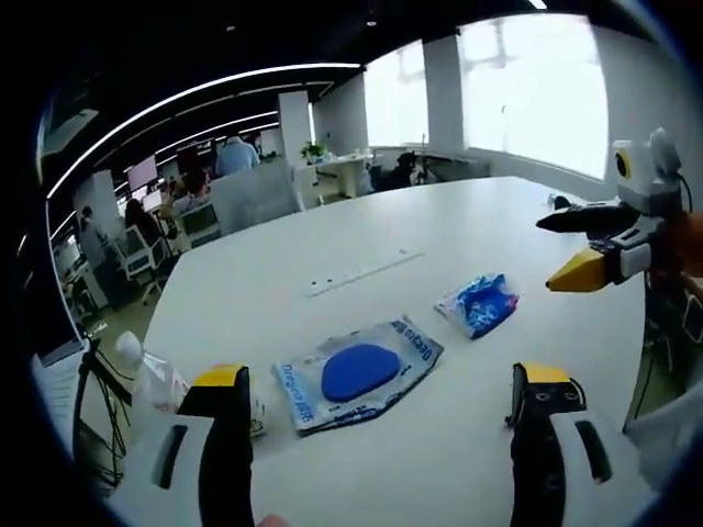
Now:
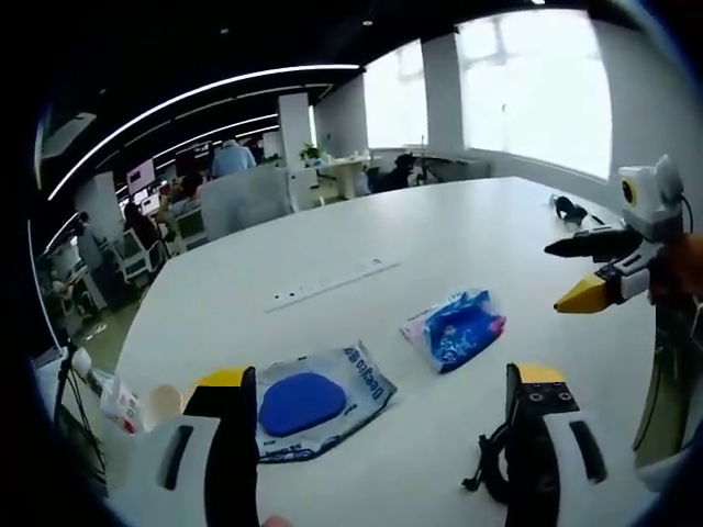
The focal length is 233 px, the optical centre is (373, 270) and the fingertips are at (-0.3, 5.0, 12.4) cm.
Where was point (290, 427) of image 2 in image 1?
[353, 392]
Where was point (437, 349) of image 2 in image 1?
[468, 319]
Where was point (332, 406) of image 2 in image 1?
[389, 369]
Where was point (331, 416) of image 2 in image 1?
[389, 378]
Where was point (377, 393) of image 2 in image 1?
[426, 355]
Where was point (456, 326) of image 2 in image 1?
[480, 302]
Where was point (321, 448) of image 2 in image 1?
[386, 405]
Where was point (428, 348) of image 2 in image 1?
[462, 317]
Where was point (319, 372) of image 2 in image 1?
[372, 343]
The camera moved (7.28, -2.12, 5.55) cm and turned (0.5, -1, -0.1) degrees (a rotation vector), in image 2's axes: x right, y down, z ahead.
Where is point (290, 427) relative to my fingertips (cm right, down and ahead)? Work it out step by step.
In image 1: (353, 392)
Lens distortion: too large to triangulate
Depth ≈ 20.3 cm
Right of the camera ≈ -9.2 cm
Down from the camera ≈ 17.4 cm
From the fingertips = (right, down, depth) − fingertips = (-9.2, 17.4, 20.3) − (-0.3, 5.0, 12.4) = (-8.9, 12.4, 7.9) cm
Between the fingers? no
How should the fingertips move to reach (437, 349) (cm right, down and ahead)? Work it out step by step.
In image 1: (468, 319)
Lens distortion: too large to triangulate
Depth ≈ 28.2 cm
Right of the camera ≈ 8.3 cm
Down from the camera ≈ 10.3 cm
From the fingertips = (right, down, depth) − fingertips = (8.3, 10.3, 28.2) − (-0.3, 5.0, 12.4) = (8.6, 5.3, 15.8) cm
Between the fingers? no
